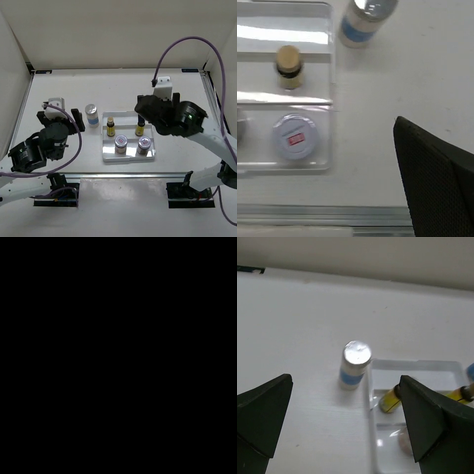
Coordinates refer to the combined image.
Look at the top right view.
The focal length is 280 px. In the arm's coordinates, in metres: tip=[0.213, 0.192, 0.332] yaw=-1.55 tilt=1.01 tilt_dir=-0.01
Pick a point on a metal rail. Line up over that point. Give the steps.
Metal rail: pixel (307, 214)
Spot straight below the gripper: (308, 125)
Error right in the picture ≈ 0.000 m
Error up in the picture ≈ -0.146 m
Picture right, in the arm's axes = (cos(yaw), sin(yaw)) = (cos(-1.55), sin(-1.55)) = (0.021, -1.000)
Picture up, in the arm's axes = (-sin(yaw), cos(yaw)) = (1.000, 0.021)
Move = error right · picture right + error up · picture up = 0.000 · (0.021, -1.000) + (-0.146) · (1.000, 0.021) = (-0.146, -0.003) m
New position = tip + move = (0.213, 0.192) + (-0.146, -0.003) = (0.067, 0.189) m
Length of the move = √((-0.146)² + (-0.003)²) = 0.146 m
Lined up before the move (within 0.02 m)? 0.146 ≥ 0.02, so no
